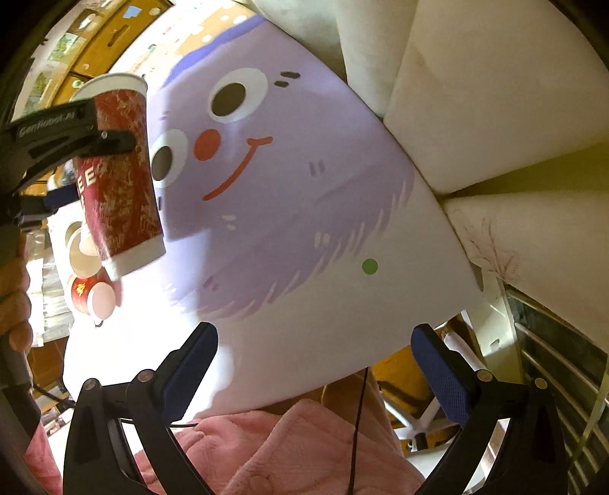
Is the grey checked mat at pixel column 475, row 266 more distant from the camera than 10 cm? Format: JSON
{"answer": null}

Give the pixel coordinates of the cartoon mat. Format: JSON
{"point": [305, 198]}

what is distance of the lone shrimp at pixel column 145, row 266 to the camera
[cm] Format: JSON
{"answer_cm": null}

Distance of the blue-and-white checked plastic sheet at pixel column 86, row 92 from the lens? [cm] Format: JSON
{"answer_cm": null}

